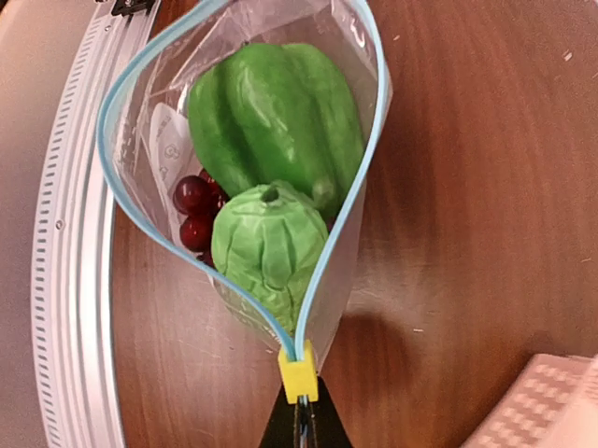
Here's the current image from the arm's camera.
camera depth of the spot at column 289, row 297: 10.6 centimeters
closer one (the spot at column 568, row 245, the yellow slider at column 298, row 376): the yellow slider at column 298, row 376
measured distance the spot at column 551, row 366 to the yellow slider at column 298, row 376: 23.1 centimeters
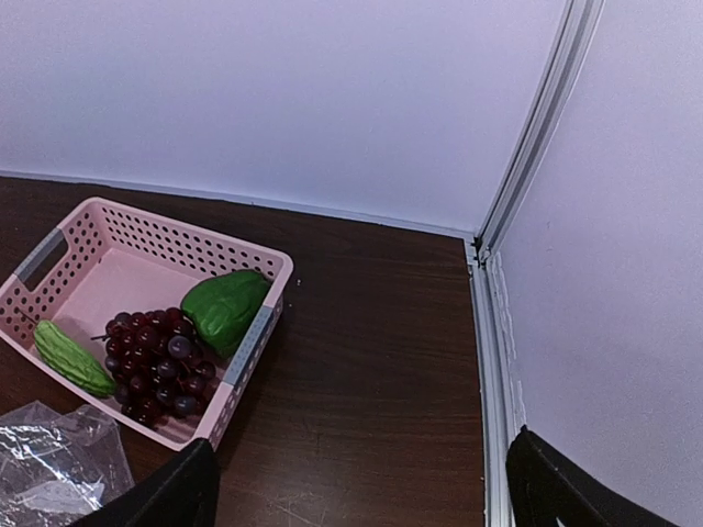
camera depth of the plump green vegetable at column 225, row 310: 32.5 centimeters
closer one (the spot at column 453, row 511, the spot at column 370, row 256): the spot at column 453, row 511
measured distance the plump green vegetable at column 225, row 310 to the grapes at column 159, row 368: 8.2 centimeters
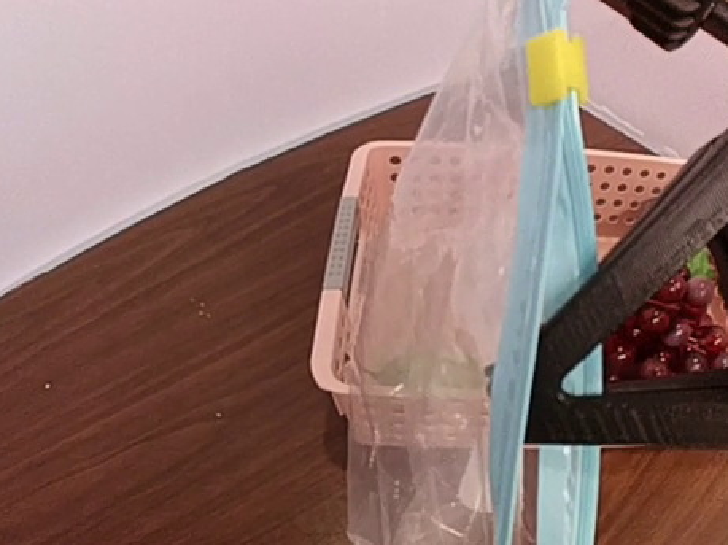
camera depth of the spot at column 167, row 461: 31.9 centimeters
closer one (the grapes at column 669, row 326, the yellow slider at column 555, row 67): the yellow slider
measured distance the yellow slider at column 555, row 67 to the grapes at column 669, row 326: 25.8 centimeters
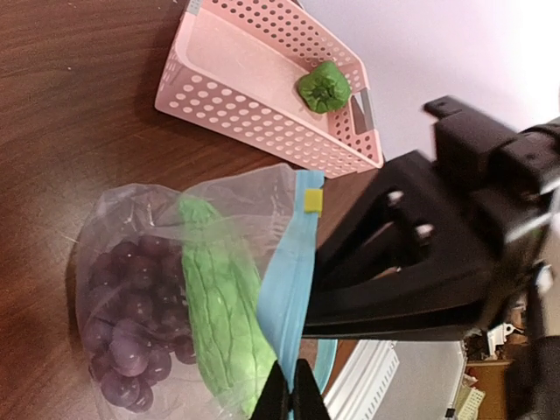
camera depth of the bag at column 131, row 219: 21.1 centimeters
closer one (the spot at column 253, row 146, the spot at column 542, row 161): the spot at column 542, row 161
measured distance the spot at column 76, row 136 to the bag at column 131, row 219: 9.0 centimeters
